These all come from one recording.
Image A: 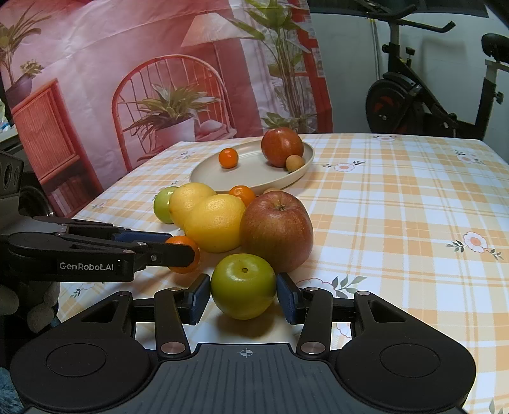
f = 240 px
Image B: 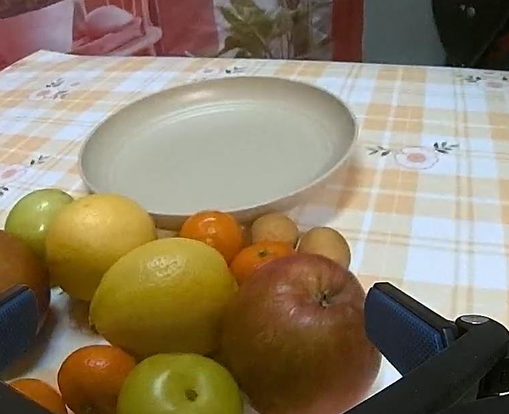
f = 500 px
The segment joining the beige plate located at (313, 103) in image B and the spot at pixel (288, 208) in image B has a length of 12.9 cm.
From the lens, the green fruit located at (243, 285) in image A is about 12.8 cm away.
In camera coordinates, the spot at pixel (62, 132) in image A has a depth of 56.2 cm.
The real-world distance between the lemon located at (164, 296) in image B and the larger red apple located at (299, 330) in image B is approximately 6.0 cm.
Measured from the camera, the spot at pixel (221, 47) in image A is 67.5 cm away.
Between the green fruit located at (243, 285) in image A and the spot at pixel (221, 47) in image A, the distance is 85.7 cm.
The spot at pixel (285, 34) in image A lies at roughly 73.6 cm from the camera.
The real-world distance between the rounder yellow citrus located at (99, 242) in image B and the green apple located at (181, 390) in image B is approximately 9.4 cm.
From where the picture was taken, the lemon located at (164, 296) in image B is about 19.9 cm away.
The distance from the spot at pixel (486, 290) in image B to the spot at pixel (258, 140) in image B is 20.4 cm.
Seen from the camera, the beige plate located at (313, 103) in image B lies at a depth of 38.8 cm.
